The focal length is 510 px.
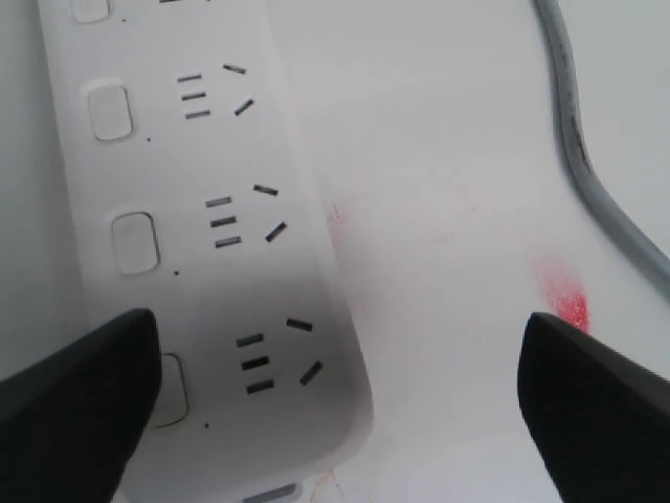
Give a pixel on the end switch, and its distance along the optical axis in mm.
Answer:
(175, 393), 134 mm

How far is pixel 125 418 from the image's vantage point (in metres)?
0.104

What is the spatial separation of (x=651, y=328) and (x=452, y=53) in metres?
0.128

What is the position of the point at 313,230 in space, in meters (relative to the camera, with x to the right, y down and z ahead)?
(-0.006, 0.000, 0.153)

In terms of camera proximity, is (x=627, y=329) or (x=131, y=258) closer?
(x=131, y=258)

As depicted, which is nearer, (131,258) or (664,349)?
(131,258)

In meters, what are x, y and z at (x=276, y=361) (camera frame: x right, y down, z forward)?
(-0.015, 0.035, 0.138)

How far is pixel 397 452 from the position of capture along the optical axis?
172 millimetres

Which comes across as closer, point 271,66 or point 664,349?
point 271,66

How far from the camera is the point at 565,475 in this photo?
0.333 feet

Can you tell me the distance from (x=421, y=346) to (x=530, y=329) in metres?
0.068

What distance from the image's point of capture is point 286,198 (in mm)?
154

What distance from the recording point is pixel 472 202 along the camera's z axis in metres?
0.195

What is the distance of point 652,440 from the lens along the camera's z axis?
7.5 cm

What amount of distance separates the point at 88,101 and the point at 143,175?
2.9 centimetres

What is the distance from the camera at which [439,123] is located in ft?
0.659

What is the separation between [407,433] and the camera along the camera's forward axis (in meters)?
0.174

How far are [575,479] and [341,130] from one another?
0.136 m
